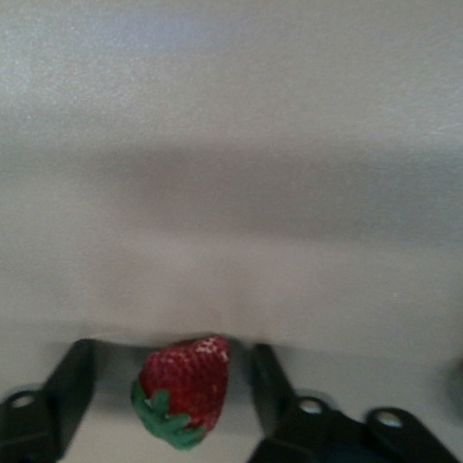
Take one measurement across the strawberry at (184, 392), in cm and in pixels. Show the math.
True span ≈ 3.1 cm
Edge pixels: (132, 392), (226, 392)
Span in the image = 226 - 132 = 94 px
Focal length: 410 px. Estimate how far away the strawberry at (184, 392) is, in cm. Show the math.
Depth = focal length × true span / span in the image = 410 × 3.1 / 94 = 13.5 cm
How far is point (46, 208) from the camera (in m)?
0.140
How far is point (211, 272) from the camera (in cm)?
14.2
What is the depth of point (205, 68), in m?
0.128
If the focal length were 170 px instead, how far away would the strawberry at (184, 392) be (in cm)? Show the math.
Depth = focal length × true span / span in the image = 170 × 3.1 / 94 = 5.6 cm
